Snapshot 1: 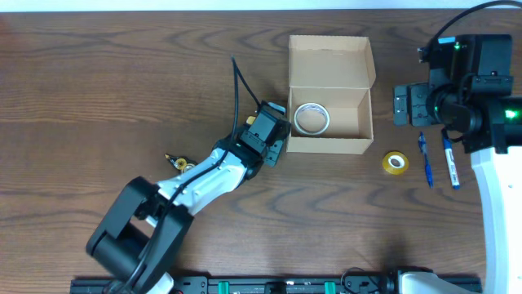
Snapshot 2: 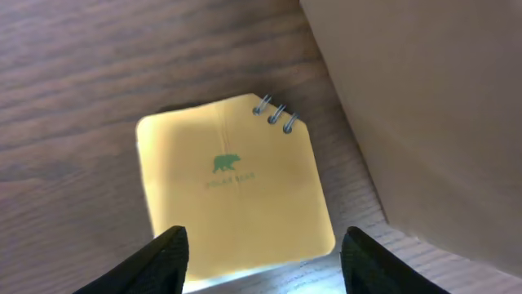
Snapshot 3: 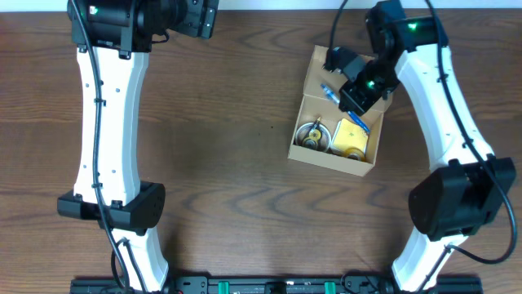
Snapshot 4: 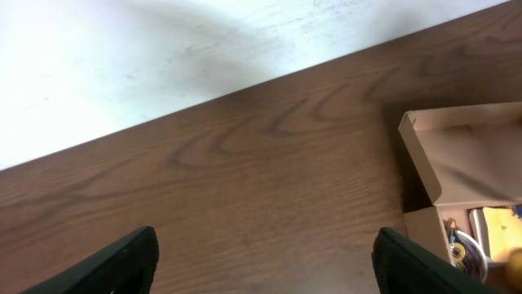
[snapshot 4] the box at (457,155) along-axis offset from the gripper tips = 30 centimetres
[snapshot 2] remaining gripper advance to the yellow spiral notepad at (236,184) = 3 centimetres
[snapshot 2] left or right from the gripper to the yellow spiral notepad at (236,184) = Left
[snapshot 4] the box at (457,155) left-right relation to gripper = Right
